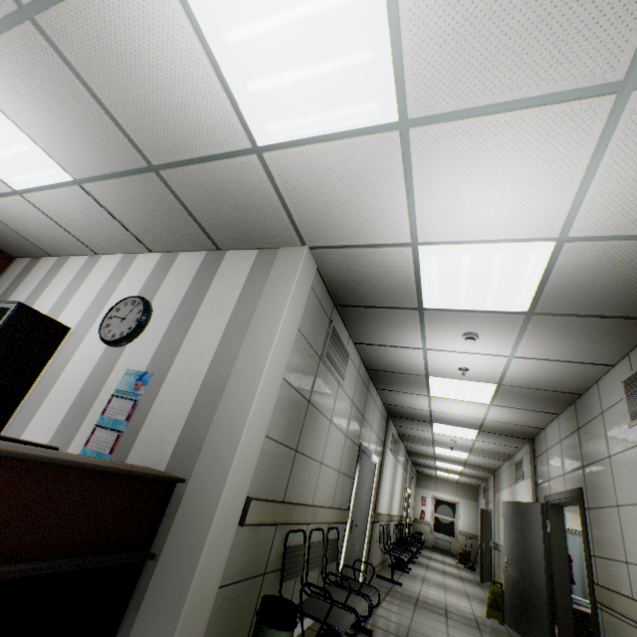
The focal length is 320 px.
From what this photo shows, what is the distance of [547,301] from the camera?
9.34 feet

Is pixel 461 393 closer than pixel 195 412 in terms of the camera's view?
No

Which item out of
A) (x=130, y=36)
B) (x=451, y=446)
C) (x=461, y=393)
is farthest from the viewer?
(x=451, y=446)

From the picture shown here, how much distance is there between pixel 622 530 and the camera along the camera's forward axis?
3184mm

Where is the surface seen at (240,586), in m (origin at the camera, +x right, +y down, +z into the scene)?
(-0.57, 1.96, 2.33)

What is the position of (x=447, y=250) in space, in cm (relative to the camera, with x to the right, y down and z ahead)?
(106, -56, 261)

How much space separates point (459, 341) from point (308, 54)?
328 cm

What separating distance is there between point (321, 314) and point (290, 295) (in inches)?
32.1

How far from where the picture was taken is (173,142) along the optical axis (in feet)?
7.68

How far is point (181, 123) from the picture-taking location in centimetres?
219

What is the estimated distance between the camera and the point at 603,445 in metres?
3.66

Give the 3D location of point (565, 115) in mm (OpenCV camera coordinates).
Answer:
(1255, -1028, 1616)

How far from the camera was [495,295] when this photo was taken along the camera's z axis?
295 cm

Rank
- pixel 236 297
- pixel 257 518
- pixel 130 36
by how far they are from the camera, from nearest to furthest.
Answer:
pixel 130 36 < pixel 257 518 < pixel 236 297

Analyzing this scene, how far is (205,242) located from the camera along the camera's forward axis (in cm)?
334

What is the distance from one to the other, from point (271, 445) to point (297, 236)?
1.83 meters

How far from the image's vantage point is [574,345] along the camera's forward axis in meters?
3.35

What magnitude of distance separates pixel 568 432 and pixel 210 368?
5.21 meters

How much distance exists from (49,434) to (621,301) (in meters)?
5.04

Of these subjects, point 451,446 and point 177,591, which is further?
point 451,446

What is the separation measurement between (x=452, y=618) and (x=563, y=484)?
300 centimetres

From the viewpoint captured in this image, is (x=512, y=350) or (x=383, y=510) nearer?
(x=512, y=350)

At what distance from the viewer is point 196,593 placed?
1.86m
